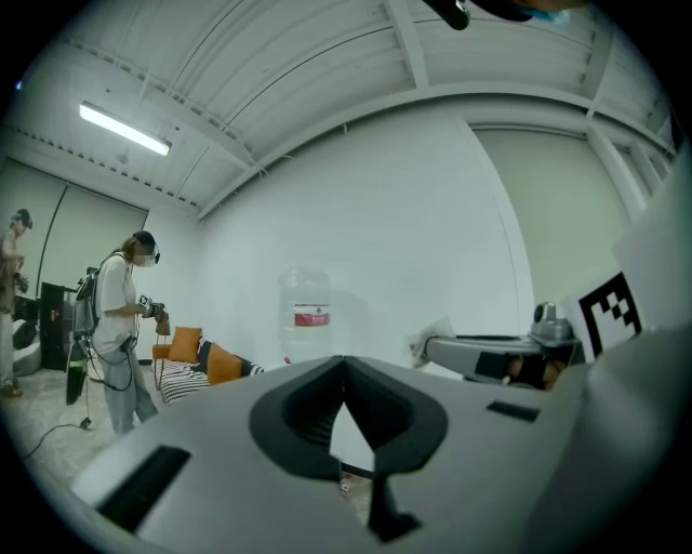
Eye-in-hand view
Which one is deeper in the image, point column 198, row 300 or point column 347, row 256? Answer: point column 198, row 300
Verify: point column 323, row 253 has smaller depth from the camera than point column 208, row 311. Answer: yes
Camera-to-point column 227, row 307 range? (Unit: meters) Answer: 1.49 m
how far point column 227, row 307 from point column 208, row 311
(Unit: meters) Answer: 0.56 m
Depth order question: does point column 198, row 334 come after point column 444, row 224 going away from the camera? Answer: yes
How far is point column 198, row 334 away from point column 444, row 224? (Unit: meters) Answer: 2.85 m
